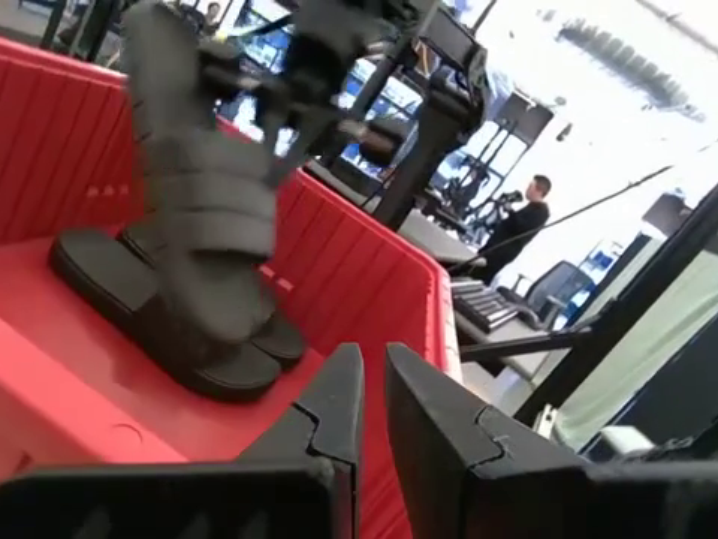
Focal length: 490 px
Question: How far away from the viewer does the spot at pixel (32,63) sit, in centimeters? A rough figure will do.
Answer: Estimated at 39cm.

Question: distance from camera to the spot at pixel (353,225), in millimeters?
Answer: The spot at pixel (353,225) sits about 646mm away.

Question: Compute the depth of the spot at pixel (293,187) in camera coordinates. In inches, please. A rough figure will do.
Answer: Roughly 25in from the viewpoint.

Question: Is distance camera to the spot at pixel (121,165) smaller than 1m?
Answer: yes

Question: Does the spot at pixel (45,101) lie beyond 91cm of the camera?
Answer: no

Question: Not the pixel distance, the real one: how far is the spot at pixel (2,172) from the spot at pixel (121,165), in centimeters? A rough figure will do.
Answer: approx 17cm

